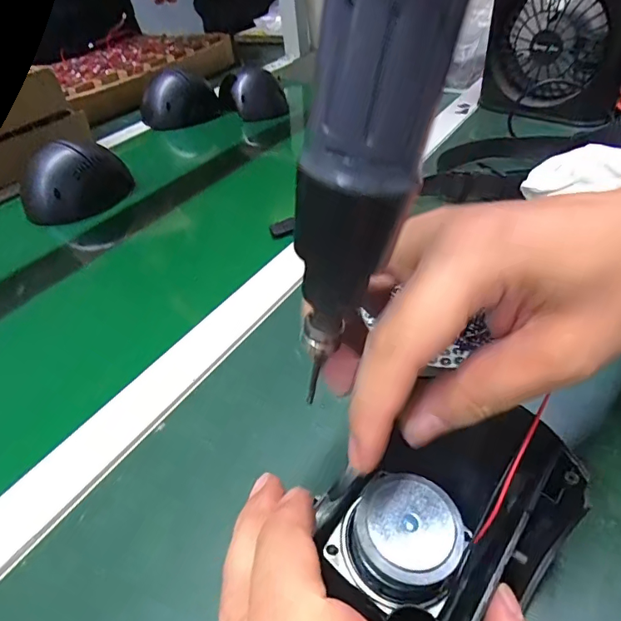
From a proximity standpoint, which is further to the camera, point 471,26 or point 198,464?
point 471,26

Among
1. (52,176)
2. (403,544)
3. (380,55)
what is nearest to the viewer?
(380,55)

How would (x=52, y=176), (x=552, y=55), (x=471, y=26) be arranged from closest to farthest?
1. (x=52, y=176)
2. (x=552, y=55)
3. (x=471, y=26)

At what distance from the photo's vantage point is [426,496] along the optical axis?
0.646ft

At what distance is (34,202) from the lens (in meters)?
0.522

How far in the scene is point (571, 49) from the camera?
54.7 centimetres

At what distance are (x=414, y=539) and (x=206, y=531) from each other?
0.120 m

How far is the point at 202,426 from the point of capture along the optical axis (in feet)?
0.961

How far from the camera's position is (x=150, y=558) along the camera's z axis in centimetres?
24.2

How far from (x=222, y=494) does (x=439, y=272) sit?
189mm

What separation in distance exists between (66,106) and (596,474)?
70.5 centimetres

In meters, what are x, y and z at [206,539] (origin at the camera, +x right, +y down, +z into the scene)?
(-0.056, 0.122, 0.249)

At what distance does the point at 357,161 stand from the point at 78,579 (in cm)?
24.4

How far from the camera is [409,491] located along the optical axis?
0.198 metres

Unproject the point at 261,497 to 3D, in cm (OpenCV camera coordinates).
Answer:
(-1.7, 6.6, 16.6)

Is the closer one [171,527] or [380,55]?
[380,55]

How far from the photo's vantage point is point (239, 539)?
6.05 inches

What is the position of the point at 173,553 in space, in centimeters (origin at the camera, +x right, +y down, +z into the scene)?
(-7.1, 12.6, 24.4)

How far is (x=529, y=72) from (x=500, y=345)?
58.6 centimetres

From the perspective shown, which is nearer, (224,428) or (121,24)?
(224,428)

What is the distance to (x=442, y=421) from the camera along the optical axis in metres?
0.174

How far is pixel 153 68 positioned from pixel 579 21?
653 millimetres

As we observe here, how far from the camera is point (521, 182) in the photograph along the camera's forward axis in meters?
0.448
